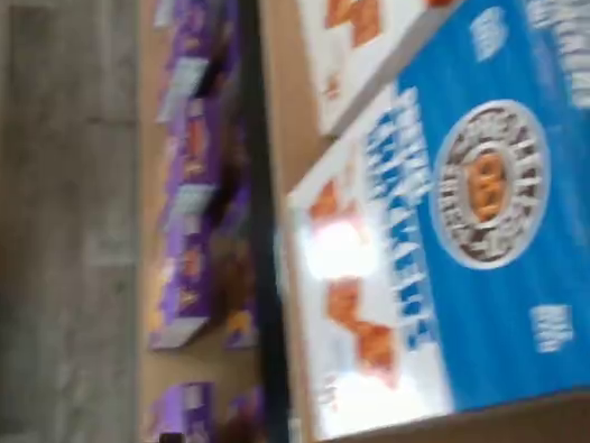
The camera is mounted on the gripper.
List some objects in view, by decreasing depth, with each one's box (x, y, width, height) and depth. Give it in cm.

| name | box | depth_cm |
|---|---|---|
| purple snack box | [220, 177, 30, 60] | 102.5 |
| purple snack box | [167, 98, 54, 122] | 92.0 |
| purple snack box | [228, 387, 37, 48] | 90.2 |
| purple snack box | [149, 215, 63, 135] | 84.0 |
| purple snack box | [159, 382, 54, 61] | 78.9 |

